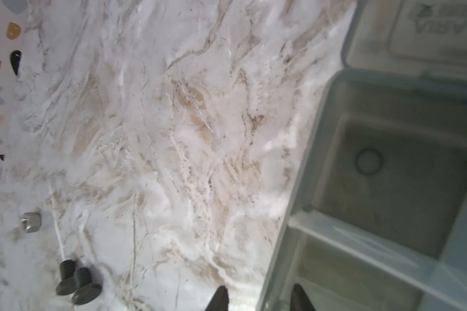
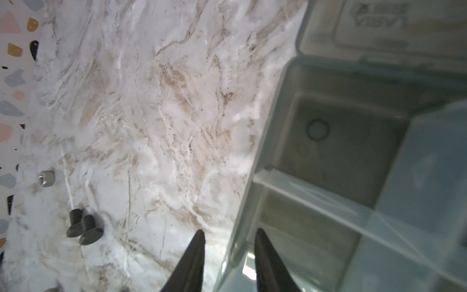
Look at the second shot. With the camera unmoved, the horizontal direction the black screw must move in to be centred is right.
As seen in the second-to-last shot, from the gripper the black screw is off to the left.
